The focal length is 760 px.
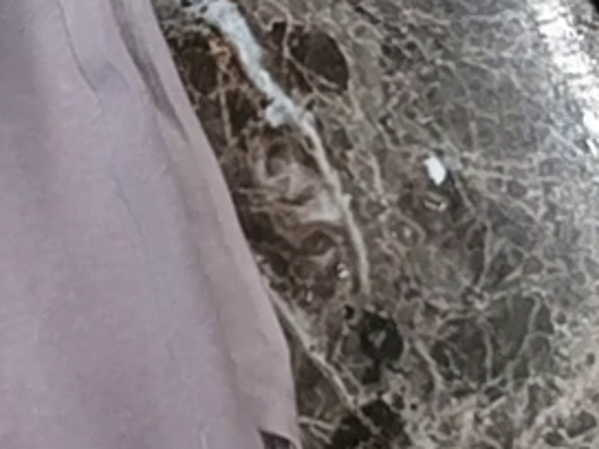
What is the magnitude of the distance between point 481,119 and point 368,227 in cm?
2.9

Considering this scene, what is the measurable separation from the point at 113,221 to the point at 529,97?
85 millimetres

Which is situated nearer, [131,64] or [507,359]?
[507,359]

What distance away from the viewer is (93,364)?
0.482ft

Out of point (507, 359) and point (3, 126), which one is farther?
point (3, 126)

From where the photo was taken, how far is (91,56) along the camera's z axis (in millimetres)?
156

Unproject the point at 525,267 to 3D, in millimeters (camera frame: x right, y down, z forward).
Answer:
(41, 8, 133)

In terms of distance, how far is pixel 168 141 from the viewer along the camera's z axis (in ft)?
0.489

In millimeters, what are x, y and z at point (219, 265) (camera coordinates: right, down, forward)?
(-15, 8, 144)

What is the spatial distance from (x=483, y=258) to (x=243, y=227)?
0.045m

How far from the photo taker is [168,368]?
0.471 ft

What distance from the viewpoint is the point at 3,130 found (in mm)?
158

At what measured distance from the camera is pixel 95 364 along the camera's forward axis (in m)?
0.147

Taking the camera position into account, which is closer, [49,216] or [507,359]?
[507,359]

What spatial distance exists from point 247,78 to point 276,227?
0.101ft

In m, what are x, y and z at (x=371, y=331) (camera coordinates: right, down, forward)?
(0.013, 0.020, 0.137)

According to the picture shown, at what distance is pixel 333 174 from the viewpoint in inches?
5.61

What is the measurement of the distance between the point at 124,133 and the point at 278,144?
0.033 metres

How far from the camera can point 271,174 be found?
0.145 meters

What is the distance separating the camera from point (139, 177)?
0.150m
